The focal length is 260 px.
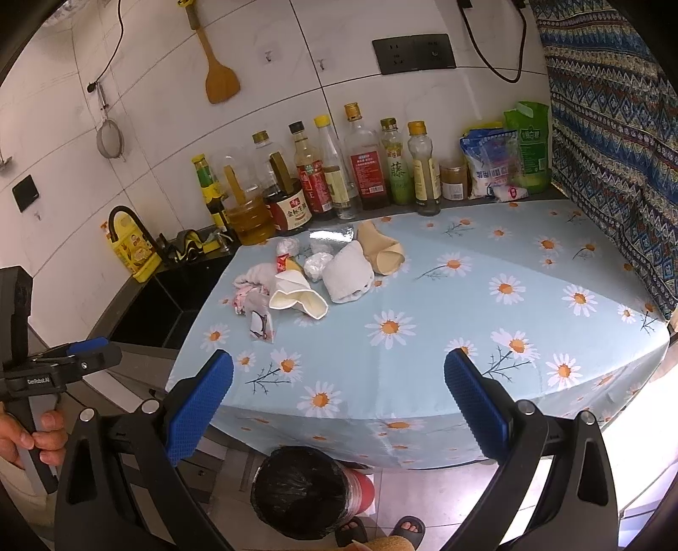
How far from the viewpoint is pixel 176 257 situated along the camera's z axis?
0.736 m

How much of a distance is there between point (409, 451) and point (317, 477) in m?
0.354

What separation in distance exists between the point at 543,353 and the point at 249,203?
2.093 ft

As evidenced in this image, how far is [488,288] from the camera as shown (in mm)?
333

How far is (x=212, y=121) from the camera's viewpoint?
1.719 feet

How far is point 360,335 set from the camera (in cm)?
34.5

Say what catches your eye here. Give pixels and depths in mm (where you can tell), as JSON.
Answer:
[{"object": "clear plastic bag", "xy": [261, 324]}, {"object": "black bag", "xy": [305, 492], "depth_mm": 542}, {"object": "crushed white paper cup", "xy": [297, 297], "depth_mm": 357}, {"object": "patterned cloth", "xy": [615, 148]}, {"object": "brown paper cup", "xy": [384, 255], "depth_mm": 390}]

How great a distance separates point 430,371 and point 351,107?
500mm

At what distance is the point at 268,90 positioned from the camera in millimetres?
469

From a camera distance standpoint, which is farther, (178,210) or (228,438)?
(228,438)

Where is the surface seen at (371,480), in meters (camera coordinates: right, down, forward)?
(0.145, 0.799, 0.815)

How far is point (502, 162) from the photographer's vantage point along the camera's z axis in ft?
1.451

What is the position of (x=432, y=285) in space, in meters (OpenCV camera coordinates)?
(0.145, 0.006, 0.374)

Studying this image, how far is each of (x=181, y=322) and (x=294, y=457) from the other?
0.598m

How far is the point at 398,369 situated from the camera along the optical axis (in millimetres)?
290

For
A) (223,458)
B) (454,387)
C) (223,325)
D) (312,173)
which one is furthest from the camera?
(223,458)

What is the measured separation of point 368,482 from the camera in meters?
0.722

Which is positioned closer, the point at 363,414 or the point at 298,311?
the point at 363,414
